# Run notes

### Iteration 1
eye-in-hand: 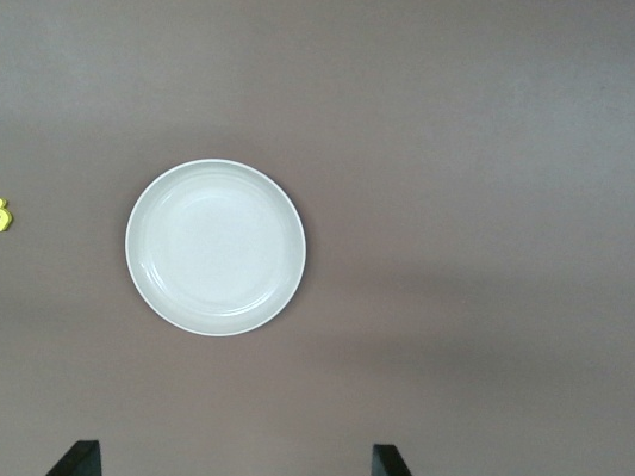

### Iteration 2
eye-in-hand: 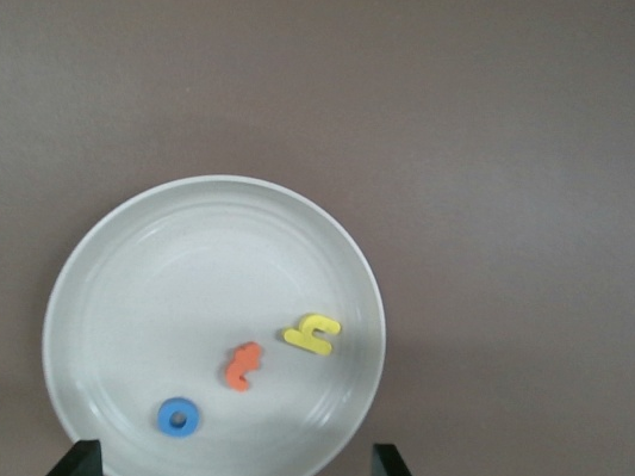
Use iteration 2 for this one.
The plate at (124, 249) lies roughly 15 cm from the fingertips.
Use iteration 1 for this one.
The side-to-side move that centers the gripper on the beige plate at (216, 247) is 5 cm to the left.
